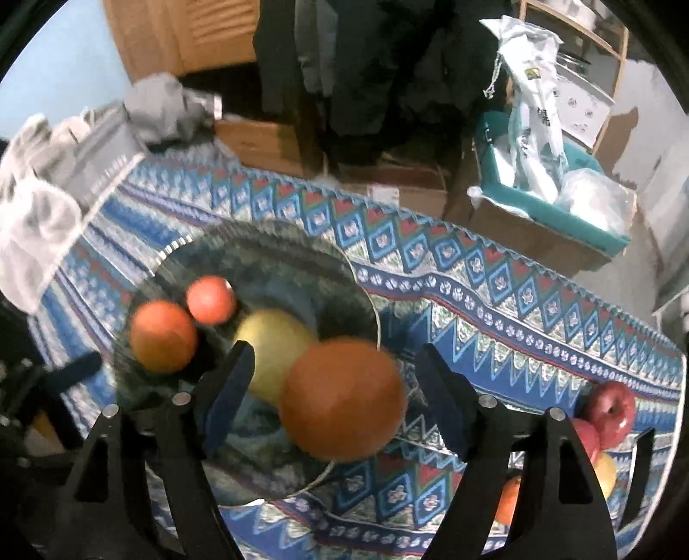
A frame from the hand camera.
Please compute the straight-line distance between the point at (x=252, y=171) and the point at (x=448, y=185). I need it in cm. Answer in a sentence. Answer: My estimate is 47.3 centimetres.
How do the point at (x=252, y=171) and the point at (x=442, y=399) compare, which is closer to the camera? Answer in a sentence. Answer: The closer one is the point at (x=442, y=399).
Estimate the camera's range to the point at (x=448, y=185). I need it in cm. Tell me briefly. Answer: Estimated at 57.4 centimetres.
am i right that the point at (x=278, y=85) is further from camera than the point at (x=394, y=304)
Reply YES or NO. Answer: YES
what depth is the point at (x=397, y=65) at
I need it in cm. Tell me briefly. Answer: 34.5 centimetres.
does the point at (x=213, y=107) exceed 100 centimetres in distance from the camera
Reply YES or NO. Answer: NO
